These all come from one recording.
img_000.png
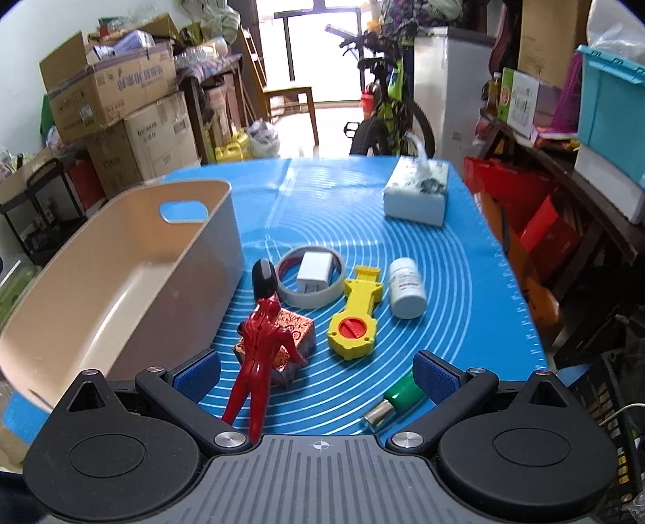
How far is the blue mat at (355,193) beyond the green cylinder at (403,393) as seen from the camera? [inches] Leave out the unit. 10.7
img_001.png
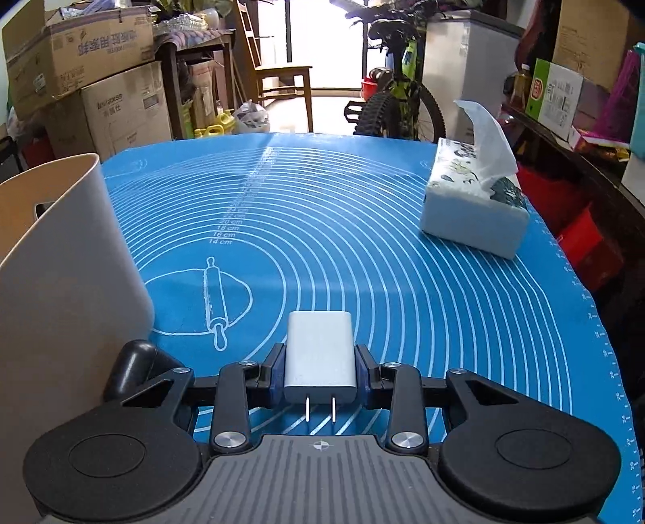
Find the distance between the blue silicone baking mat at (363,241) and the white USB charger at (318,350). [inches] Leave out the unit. 5.5
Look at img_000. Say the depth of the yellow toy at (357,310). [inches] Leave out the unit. 11.5
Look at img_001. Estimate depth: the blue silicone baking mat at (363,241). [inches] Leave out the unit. 9.6
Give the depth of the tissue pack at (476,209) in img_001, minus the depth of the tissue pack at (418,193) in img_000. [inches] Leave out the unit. -7.3
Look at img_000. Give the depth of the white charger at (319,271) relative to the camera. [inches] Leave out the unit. 13.3
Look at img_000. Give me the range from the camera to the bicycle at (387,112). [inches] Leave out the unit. 36.0
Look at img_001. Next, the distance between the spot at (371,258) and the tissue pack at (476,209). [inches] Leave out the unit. 3.7
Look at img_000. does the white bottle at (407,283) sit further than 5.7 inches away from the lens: yes
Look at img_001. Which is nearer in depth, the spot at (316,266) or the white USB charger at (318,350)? white USB charger at (318,350)
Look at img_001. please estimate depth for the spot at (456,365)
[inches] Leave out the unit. 6.4
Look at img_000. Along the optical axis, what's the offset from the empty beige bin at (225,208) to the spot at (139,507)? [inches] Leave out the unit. -10.3
